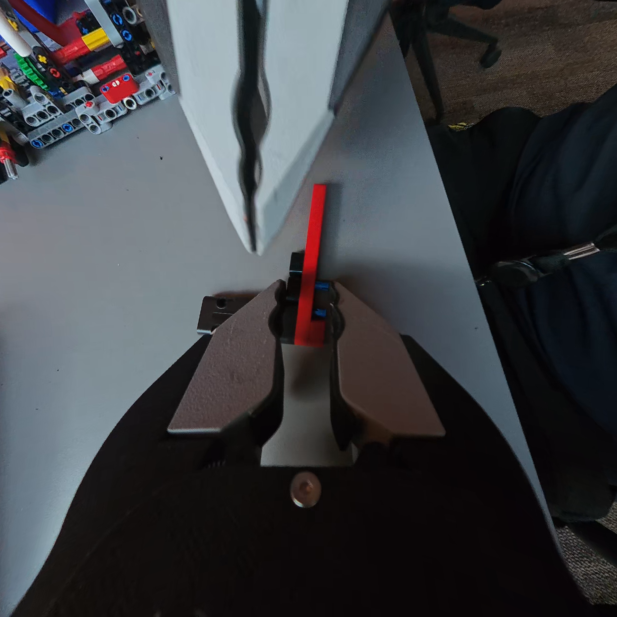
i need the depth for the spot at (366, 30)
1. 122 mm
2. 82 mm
2.

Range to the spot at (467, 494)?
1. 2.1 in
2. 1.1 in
1.

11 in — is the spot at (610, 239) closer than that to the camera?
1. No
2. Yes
2.

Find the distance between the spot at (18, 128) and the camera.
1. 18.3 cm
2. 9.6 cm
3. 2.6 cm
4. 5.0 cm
1.

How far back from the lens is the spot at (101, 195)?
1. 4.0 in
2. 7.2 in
2.

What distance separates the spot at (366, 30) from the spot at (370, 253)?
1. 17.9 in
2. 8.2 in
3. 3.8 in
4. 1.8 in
3.

